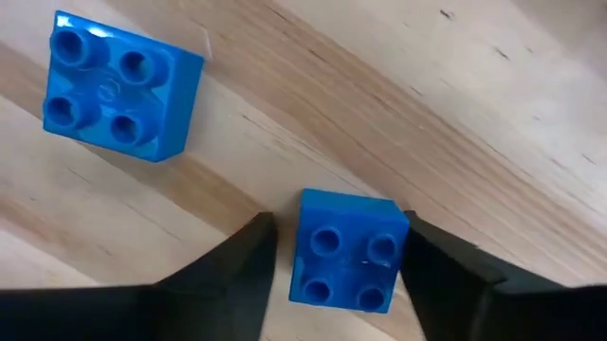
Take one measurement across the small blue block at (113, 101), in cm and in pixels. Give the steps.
Physical size ≈ 2.9 cm
Edge pixels: (101, 146), (133, 34)
Size in the image = √((133 - 101)² + (146 - 34)²) = 116 px
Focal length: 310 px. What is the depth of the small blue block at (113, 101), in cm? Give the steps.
Distance from the camera = focal length × physical size / size in the image = 310 × 2.9 / 116 = 7.8 cm
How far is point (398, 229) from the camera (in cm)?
8.7
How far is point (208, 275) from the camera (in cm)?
6.3
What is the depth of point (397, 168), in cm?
10.2
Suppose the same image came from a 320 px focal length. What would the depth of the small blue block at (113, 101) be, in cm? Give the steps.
Distance from the camera = focal length × physical size / size in the image = 320 × 2.9 / 116 = 8.0 cm
